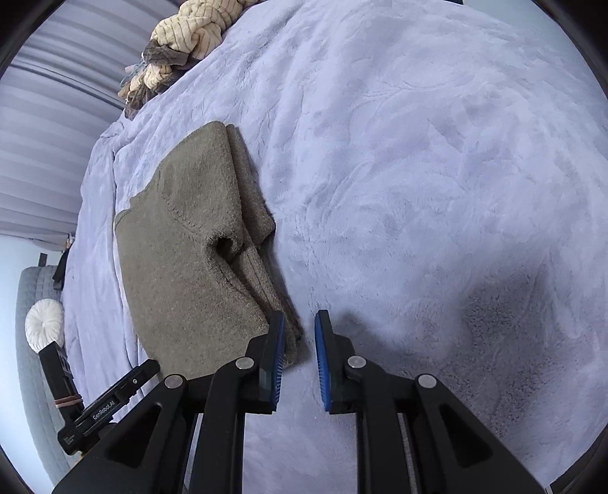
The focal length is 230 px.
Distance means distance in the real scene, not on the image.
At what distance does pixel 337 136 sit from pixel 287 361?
166mm

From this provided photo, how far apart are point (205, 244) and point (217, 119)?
19.2 cm

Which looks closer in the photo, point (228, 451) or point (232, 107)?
point (228, 451)

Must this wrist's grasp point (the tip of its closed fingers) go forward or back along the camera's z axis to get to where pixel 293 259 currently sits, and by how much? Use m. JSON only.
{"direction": "forward", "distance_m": 0.041}

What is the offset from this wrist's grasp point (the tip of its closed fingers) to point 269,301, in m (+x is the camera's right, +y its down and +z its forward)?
(-0.022, -0.007, 0.034)

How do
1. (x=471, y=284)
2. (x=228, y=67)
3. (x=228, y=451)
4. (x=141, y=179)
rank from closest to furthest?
(x=228, y=451) → (x=471, y=284) → (x=228, y=67) → (x=141, y=179)

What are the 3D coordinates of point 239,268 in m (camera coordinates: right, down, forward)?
(-0.045, 0.006, 0.175)

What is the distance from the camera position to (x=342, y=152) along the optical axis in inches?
6.15

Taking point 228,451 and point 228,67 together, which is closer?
point 228,451

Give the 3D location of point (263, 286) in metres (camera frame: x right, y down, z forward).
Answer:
(-0.025, 0.019, 0.166)

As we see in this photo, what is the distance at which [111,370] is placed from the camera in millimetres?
361

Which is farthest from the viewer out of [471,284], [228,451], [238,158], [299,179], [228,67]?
[228,67]

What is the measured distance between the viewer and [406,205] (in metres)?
0.13

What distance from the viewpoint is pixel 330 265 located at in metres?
0.15

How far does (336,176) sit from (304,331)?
11.2cm

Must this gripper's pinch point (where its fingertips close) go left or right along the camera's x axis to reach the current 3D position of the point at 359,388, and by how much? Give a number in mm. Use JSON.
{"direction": "right", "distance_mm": 19}

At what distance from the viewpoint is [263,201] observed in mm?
195

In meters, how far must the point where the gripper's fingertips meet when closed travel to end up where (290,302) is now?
0.04

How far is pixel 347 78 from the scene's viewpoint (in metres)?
0.16

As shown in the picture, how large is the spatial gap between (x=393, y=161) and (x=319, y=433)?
19.3 centimetres

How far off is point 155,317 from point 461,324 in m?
0.27

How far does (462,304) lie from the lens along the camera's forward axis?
0.10m

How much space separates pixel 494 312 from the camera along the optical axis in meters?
0.09

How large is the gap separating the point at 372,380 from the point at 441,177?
119 millimetres

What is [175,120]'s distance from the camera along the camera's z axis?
0.30m

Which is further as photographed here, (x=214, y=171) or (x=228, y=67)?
(x=228, y=67)

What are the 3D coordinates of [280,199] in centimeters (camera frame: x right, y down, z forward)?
(-1.4, -4.9, 18.5)
